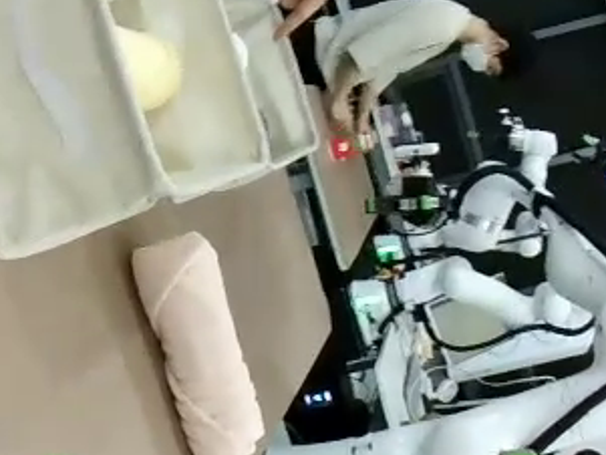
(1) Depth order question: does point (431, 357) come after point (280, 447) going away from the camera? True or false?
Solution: True.
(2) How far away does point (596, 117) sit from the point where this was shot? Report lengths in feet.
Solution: It's about 15.0 feet away.
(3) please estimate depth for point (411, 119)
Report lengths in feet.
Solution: 15.4 feet.
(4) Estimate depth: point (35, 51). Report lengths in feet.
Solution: Depth: 1.4 feet.
